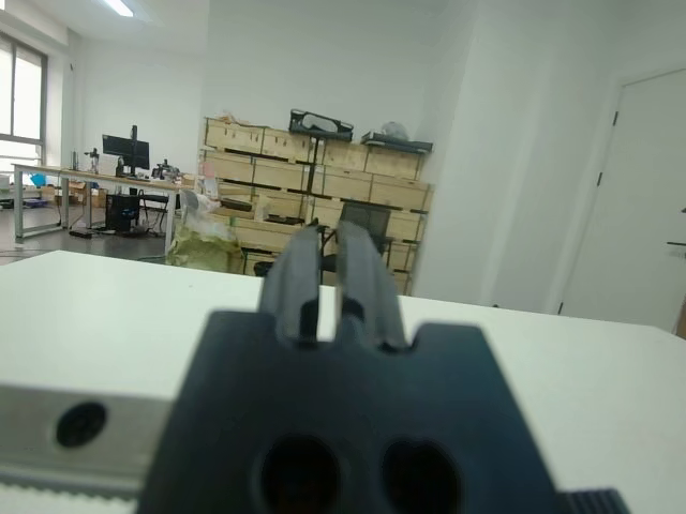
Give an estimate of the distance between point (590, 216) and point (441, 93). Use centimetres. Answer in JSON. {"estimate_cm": 144}
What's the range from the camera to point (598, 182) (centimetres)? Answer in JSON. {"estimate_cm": 220}
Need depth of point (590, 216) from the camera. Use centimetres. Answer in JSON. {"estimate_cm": 225}
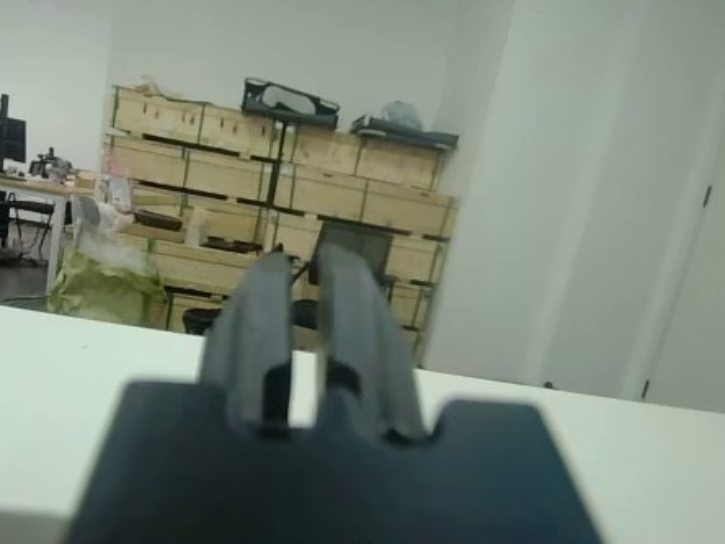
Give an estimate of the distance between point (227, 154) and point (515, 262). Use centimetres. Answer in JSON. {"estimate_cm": 165}
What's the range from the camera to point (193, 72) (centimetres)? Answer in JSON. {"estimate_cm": 283}
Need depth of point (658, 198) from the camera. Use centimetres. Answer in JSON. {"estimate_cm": 258}
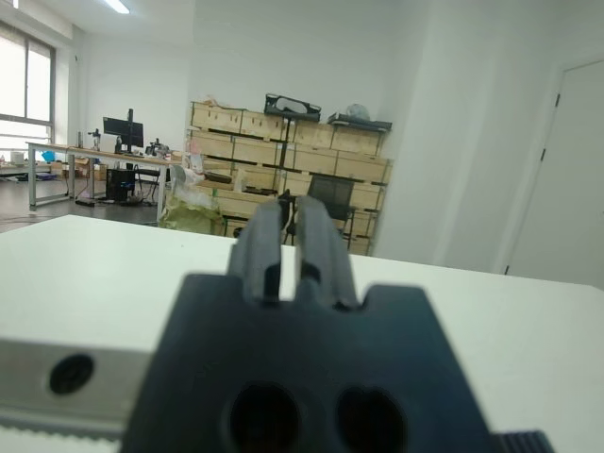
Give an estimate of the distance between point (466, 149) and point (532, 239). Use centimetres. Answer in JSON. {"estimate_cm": 87}
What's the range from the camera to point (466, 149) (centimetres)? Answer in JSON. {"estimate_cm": 232}
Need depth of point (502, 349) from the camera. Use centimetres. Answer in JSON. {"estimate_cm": 37}
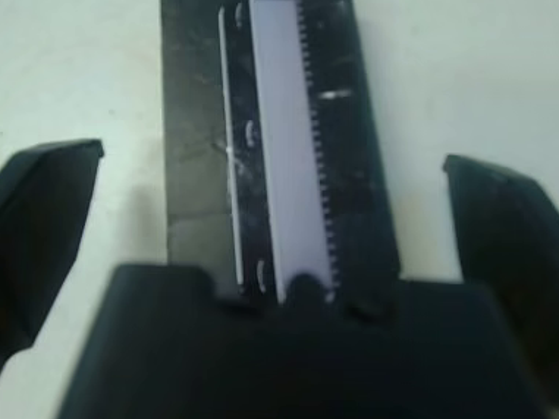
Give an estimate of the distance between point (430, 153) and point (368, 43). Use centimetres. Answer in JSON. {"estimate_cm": 4}
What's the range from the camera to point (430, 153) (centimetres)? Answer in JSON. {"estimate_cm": 13}
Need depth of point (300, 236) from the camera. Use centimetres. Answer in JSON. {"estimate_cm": 10}
